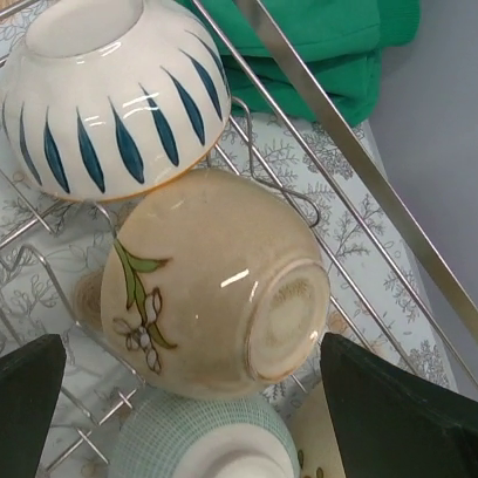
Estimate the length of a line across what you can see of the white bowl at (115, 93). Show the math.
Actual size ≈ 10.2 cm
Edges: (0, 100), (230, 100)
Apparent size = 230 − 0 = 230 px
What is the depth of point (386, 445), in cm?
9.8
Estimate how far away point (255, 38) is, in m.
0.255
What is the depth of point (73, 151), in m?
0.189
